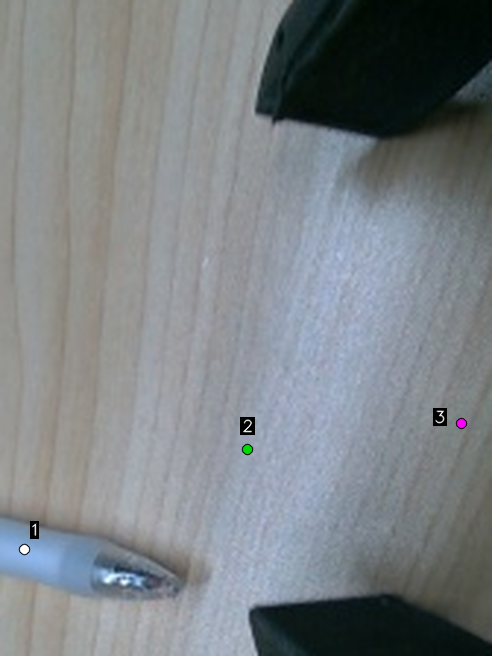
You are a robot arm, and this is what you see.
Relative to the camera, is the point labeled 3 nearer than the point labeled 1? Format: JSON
{"answer": true}
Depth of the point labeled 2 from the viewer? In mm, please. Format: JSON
{"answer_mm": 112}
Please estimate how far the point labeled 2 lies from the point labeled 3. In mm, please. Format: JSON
{"answer_mm": 37}
